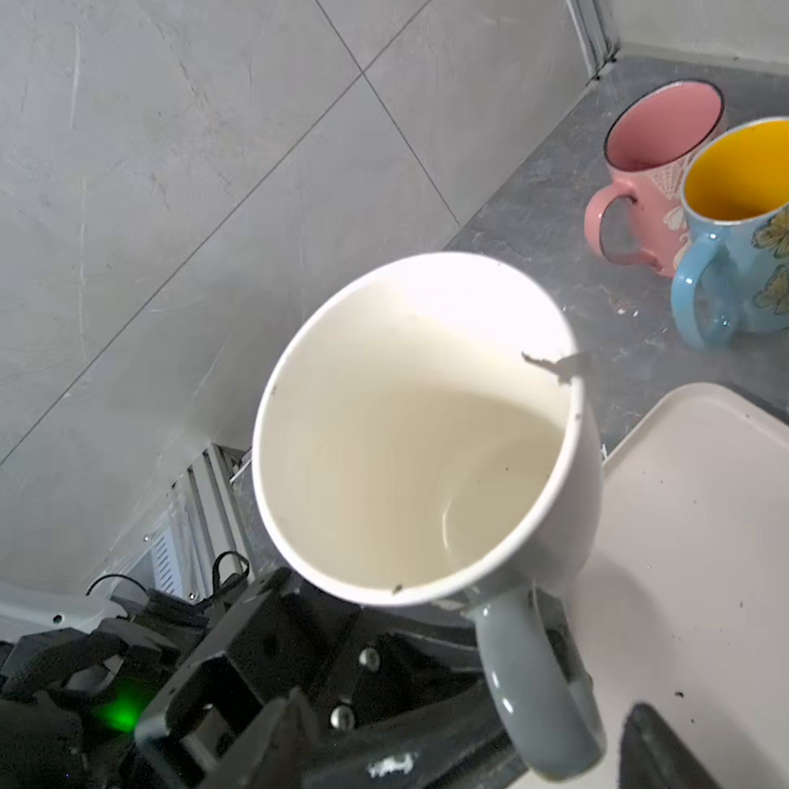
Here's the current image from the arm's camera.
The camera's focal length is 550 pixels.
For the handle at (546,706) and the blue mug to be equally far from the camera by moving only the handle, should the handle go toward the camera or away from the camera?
away from the camera

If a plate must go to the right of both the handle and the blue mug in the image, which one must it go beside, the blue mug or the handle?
the blue mug

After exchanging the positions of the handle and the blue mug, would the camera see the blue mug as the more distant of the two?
no

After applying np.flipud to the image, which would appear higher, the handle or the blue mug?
the handle

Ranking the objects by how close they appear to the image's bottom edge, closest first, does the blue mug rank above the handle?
no

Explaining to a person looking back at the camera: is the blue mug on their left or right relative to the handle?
left

